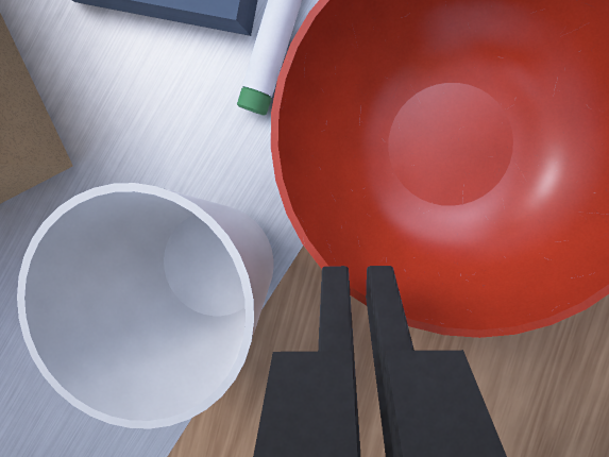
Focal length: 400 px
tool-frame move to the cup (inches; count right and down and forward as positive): (-4.0, 1.5, 1.6)
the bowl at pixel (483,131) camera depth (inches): 7.7
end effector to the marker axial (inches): 3.3
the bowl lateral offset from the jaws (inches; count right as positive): 2.5
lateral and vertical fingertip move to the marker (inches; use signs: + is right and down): (-1.4, -3.4)
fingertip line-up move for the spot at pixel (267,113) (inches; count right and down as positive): (-1.7, -1.8)
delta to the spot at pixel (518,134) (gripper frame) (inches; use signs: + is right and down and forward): (3.2, -1.5, 2.6)
